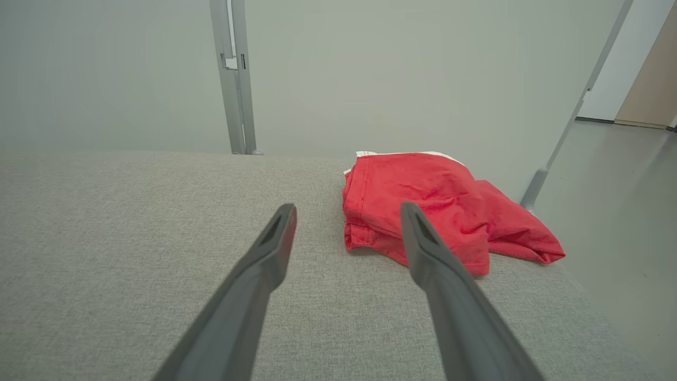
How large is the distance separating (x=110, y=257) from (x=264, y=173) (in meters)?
0.199

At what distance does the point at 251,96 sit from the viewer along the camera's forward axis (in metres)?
0.643

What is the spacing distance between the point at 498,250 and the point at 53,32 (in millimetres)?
920

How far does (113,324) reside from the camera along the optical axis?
0.627 feet

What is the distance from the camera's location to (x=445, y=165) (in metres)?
0.305

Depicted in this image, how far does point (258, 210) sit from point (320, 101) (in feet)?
1.443

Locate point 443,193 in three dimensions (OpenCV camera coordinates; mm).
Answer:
(118, 2, 291)

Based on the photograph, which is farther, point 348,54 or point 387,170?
point 348,54

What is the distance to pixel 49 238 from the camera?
0.252 meters

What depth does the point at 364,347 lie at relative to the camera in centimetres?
19.4

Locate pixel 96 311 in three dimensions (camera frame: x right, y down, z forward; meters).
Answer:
(-0.190, 0.094, 0.197)

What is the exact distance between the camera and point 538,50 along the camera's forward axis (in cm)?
61.3

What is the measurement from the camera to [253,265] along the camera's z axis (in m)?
0.078

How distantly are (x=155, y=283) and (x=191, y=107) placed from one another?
0.546 m

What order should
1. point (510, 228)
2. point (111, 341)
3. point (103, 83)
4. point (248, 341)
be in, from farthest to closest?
point (103, 83)
point (510, 228)
point (111, 341)
point (248, 341)

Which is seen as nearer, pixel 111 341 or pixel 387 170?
pixel 111 341

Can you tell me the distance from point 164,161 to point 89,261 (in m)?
0.200

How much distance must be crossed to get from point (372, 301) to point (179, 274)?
0.172 metres

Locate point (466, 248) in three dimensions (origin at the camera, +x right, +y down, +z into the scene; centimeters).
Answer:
(12.1, 5.3, 24.4)

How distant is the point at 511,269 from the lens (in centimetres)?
27.7

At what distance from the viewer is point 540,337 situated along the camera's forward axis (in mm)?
216

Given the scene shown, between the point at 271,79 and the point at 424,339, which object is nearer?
the point at 424,339

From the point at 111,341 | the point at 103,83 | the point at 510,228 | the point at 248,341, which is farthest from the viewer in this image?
the point at 103,83
